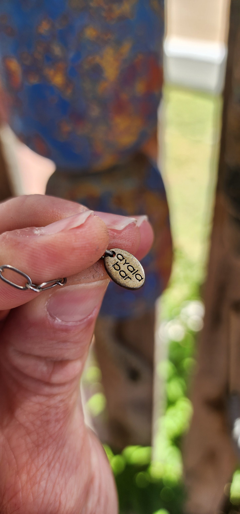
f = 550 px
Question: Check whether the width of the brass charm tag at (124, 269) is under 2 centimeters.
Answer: yes

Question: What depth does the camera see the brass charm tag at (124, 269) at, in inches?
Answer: 5.0

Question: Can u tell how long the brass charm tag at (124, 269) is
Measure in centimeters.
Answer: 1.1

